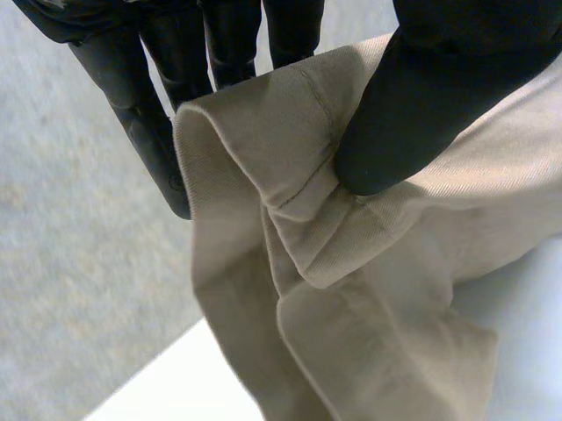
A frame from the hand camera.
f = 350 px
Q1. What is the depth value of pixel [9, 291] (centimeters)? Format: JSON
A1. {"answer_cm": 58.3}

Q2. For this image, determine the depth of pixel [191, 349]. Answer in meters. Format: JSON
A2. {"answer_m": 0.662}

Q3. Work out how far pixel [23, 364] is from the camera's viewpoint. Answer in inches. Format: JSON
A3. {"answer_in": 23.5}

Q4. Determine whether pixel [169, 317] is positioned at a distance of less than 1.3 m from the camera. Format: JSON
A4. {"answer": true}

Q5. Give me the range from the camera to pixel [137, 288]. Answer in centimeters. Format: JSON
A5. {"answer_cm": 68.4}

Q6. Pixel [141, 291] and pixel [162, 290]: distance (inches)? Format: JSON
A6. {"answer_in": 1.6}

